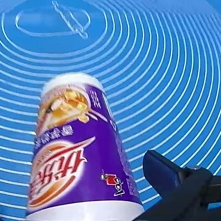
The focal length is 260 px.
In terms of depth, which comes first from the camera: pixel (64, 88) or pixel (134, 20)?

pixel (64, 88)

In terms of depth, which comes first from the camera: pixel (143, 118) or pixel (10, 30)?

pixel (143, 118)

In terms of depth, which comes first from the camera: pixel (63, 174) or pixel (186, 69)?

pixel (63, 174)

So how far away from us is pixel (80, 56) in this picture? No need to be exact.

roughly 28 cm

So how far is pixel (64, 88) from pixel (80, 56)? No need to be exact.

roughly 11 cm

